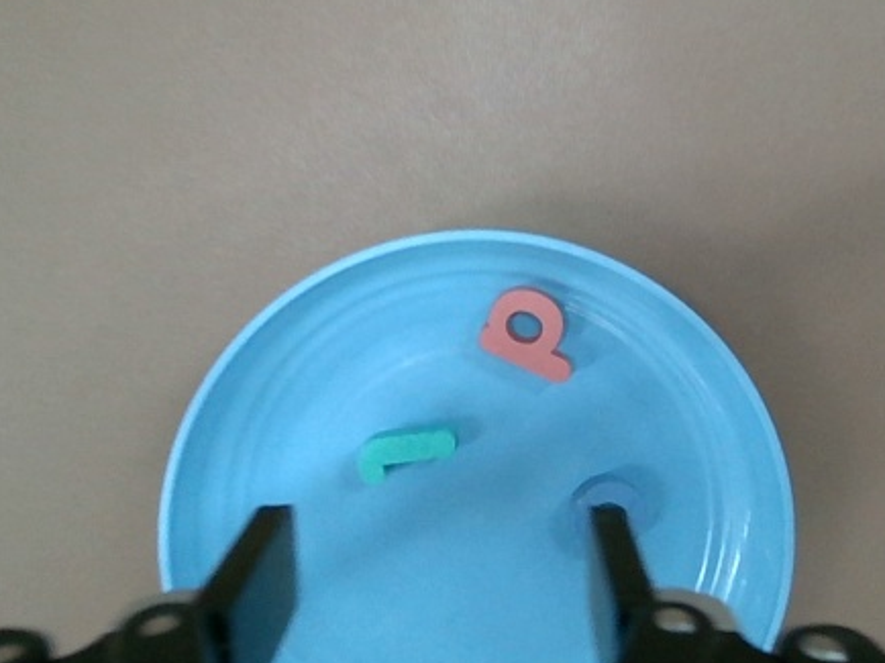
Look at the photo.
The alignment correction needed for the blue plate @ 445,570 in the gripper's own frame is 0.2 inches left and 2.1 inches down.
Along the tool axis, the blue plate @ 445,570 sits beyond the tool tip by 3.6 inches.
